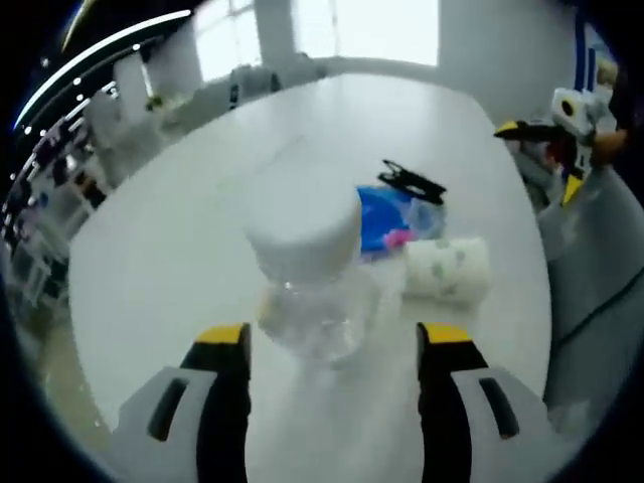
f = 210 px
how far away is point (380, 95) from point (385, 115)
In centimeters, please. Roughly is fine. Spell it out.
Thirty-eight centimetres.

Can you tell if point (366, 176) is more than 80 centimetres away from the camera?
No.

Find the distance between point (169, 289) and the camera. In centimeters, please. Roughly is fine. Spell it out.
Twenty-three centimetres.

What's the depth to point (325, 137) in centimeters? Roughly is fine. Spell it out.
Forty-nine centimetres.

Less than 200 centimetres between the lens and point (380, 95)?
Yes.

At what distance from the camera does point (227, 260) appear in centimeters? Roughly is fine. Spell it out.
Twenty-six centimetres.

Compute the depth difference, point (394, 67) minus point (385, 115). In centimeters, please. Roughly is fine. Spell it out.
One hundred ten centimetres.

Measure point (394, 67) to point (366, 176), straight line. In centimeters, please. Roughly is fine. Spell it out.
Two hundred thirty centimetres.

